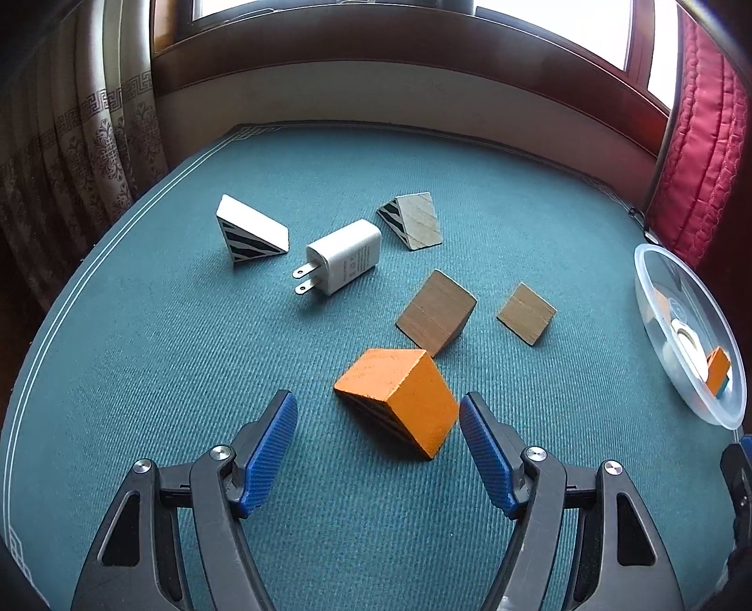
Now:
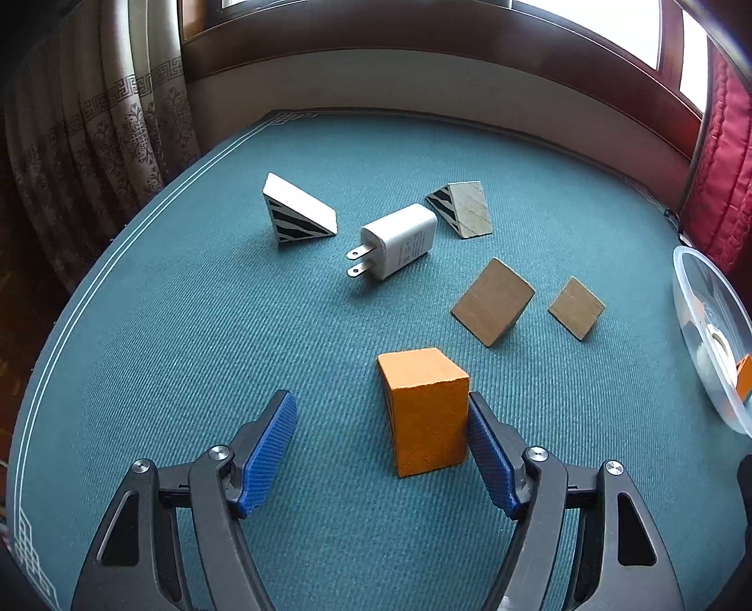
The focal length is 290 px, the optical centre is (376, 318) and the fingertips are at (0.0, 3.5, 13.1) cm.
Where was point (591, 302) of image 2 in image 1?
[542, 307]
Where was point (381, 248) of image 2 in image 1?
[325, 266]
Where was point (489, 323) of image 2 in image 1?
[433, 333]
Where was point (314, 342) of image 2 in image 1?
[264, 358]
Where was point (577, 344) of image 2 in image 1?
[528, 349]
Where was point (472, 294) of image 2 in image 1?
[415, 306]
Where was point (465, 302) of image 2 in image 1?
[408, 314]
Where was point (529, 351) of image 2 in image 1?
[476, 359]
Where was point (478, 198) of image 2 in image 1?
[427, 209]
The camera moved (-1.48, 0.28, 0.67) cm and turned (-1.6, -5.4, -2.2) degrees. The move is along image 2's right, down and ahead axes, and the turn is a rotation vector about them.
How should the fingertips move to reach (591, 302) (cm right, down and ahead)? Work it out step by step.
Match in image 1: (542, 307)
Lens distortion: too large to triangulate
Depth by eye: about 14.1 cm
Right of the camera: about 13.2 cm
Down from the camera: about -1.0 cm
From the fingertips = (right, down, depth) - fingertips = (13.2, -1.0, 14.1) - (0.0, 3.5, 13.1) = (13.2, -4.5, 1.0) cm
Between the fingers? no
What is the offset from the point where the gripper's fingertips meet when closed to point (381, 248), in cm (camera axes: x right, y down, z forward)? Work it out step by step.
Match in image 1: (325, 266)
Lens distortion: too large to triangulate
Depth by eye: about 14.7 cm
Right of the camera = (x - centre x) * depth / focal length = (381 - 376) * 14.7 / 290 = 0.3 cm
Down from the camera = (y - centre y) * depth / focal length = (248 - 318) * 14.7 / 290 = -3.5 cm
From the fingertips = (right, down, depth) - fingertips = (0.3, -3.5, 14.7) - (0.0, 3.5, 13.1) = (0.3, -7.0, 1.6) cm
Between the fingers? no
